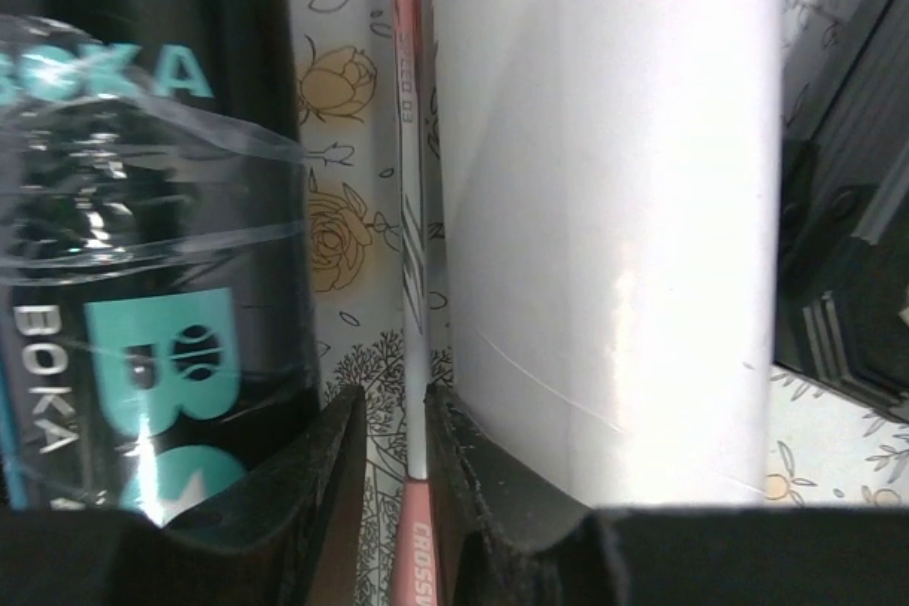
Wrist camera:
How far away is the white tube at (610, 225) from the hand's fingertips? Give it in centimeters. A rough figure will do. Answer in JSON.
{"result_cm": 7}
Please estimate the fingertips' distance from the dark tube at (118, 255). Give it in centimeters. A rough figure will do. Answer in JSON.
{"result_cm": 7}
